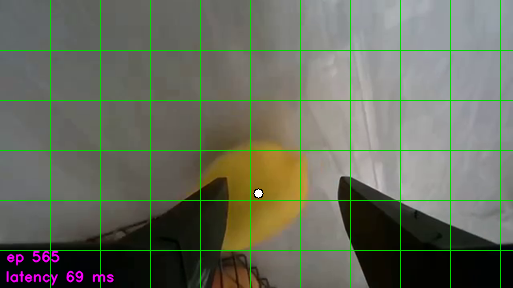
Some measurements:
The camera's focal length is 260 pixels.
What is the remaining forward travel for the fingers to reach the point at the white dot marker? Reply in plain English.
1.5 cm along the approach axis.
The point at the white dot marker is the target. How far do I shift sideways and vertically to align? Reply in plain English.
1.0 cm to the left and 1.1 cm down.
